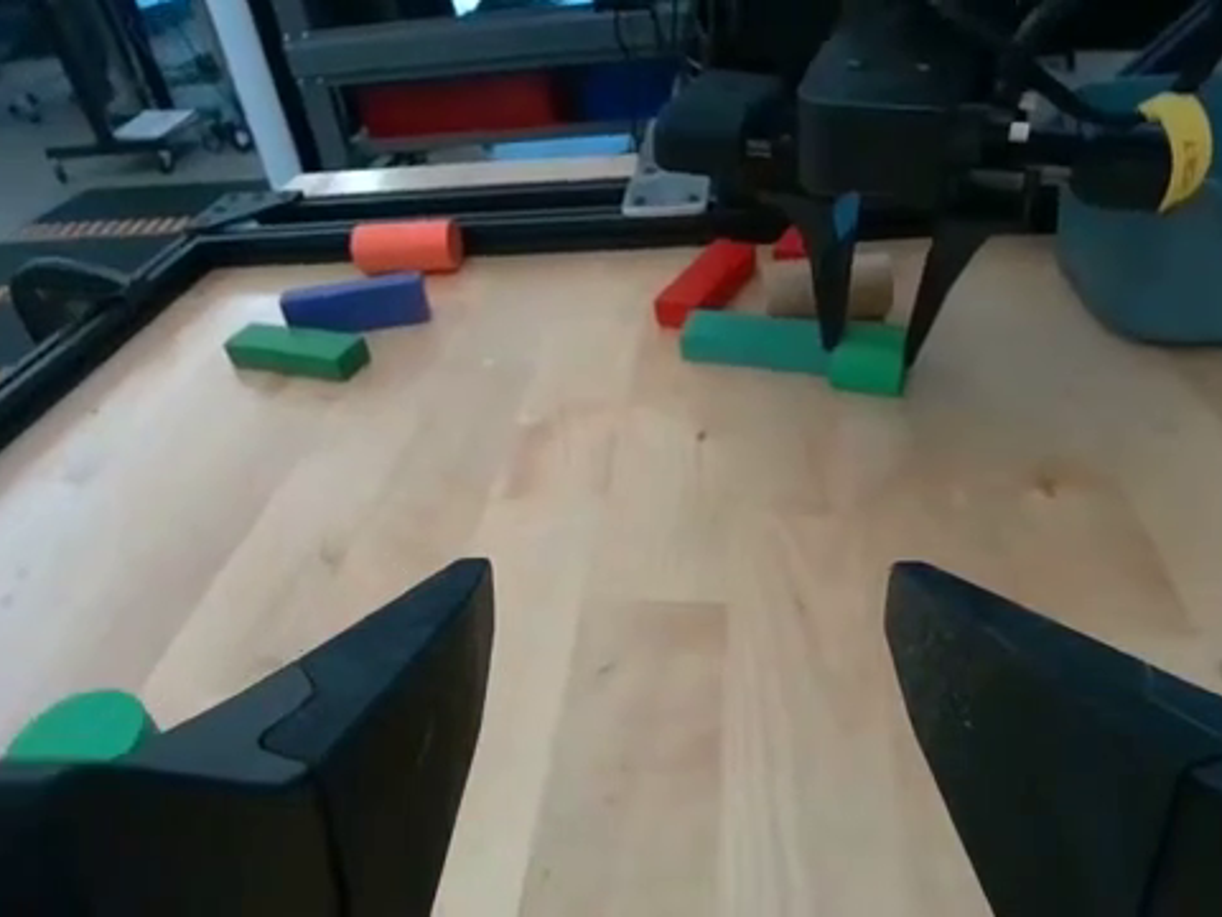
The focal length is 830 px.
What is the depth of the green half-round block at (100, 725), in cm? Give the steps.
Real span: about 2.9 cm
Endpoints: (29, 725), (154, 725)
Span in pixels = 154 - 29 = 125 px
Distance from the camera = focal length * real span / span in pixels = 830 * 2.9 / 125 = 19.3 cm
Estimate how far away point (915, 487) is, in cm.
30.6
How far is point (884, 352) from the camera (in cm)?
35.1
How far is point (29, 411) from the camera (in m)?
0.407
